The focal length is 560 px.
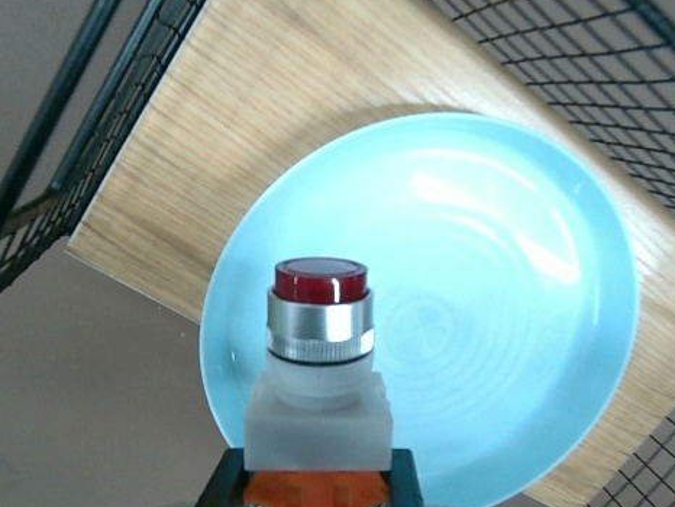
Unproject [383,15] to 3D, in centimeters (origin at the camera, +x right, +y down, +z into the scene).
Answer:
(1.7, -8.5, 20.6)

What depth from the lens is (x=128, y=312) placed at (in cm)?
38.8

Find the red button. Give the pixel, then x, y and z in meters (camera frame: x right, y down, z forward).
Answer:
(317,370), at (-0.005, 0.029, 0.140)

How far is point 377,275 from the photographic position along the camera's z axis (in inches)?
9.01

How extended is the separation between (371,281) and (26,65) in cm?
25.5

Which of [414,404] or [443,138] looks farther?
[414,404]

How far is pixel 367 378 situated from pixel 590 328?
0.14m

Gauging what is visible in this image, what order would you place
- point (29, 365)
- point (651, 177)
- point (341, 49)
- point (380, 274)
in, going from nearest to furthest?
point (341, 49)
point (380, 274)
point (651, 177)
point (29, 365)

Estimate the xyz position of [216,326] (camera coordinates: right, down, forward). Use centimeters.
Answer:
(-4.3, 2.7, 20.2)

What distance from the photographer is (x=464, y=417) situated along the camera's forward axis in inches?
9.97

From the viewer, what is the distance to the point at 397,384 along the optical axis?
0.802ft

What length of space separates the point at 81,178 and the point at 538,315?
0.20 m

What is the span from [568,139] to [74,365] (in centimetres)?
34.8

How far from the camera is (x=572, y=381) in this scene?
24.9 cm

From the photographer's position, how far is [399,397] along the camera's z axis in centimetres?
24.6

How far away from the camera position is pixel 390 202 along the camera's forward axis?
0.715 ft

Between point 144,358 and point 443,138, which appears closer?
point 443,138

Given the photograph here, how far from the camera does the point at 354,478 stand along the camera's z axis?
141 millimetres
